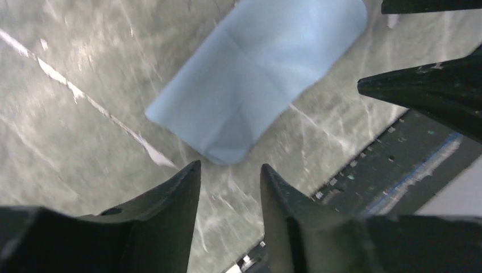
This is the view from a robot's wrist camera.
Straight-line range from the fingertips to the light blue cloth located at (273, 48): 7.6 cm.
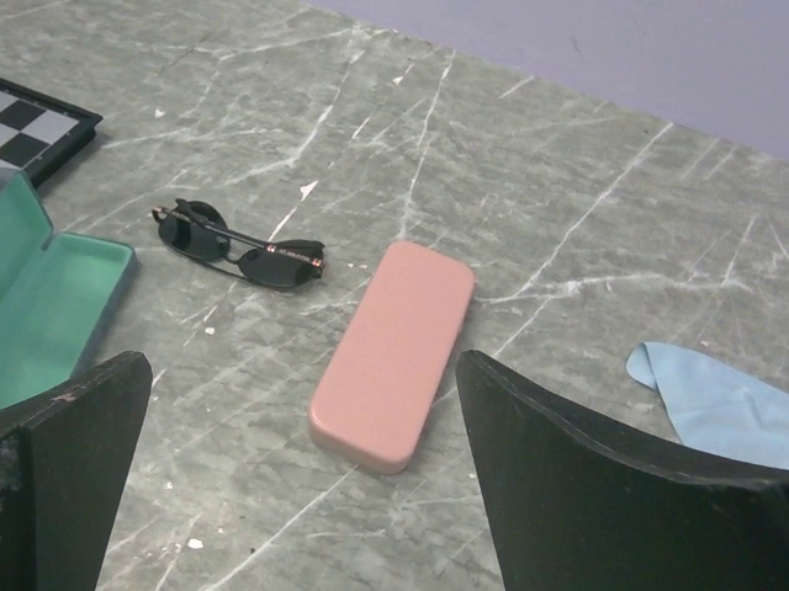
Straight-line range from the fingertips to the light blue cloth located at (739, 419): 36.4 cm.
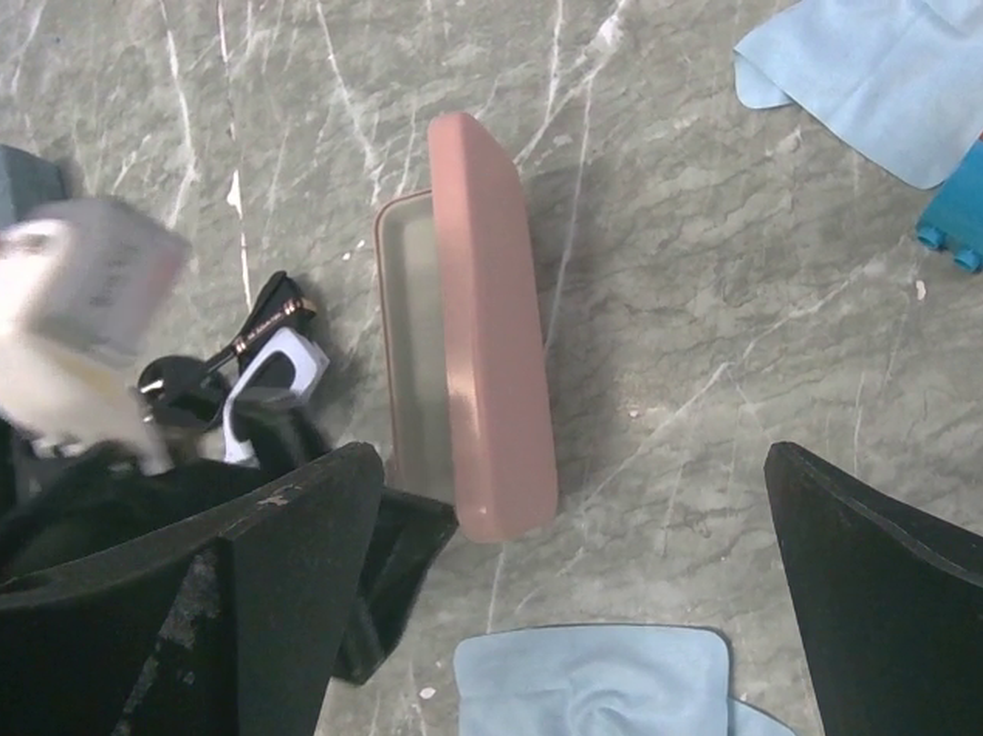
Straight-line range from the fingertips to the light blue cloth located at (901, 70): 23.1 cm.
